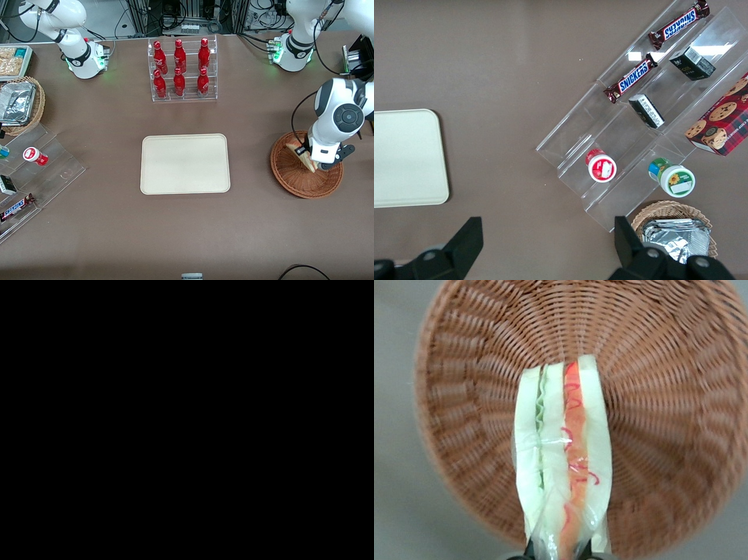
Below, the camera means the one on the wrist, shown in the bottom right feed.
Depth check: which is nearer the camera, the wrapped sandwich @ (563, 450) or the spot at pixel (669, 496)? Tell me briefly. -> Going with the wrapped sandwich @ (563, 450).
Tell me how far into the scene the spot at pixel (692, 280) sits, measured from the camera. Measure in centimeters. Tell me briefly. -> Depth: 21.9 cm.
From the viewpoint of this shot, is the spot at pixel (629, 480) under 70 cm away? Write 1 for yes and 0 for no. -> 1
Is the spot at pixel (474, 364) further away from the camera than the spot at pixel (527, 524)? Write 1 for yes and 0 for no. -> 1
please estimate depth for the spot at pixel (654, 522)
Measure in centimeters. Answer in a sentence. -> The spot at pixel (654, 522) sits about 27.2 cm away.
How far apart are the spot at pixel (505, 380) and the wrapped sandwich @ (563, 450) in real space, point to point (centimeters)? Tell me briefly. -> Looks like 17.4 cm.
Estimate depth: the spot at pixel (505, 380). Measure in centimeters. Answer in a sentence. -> That's 31.4 cm.
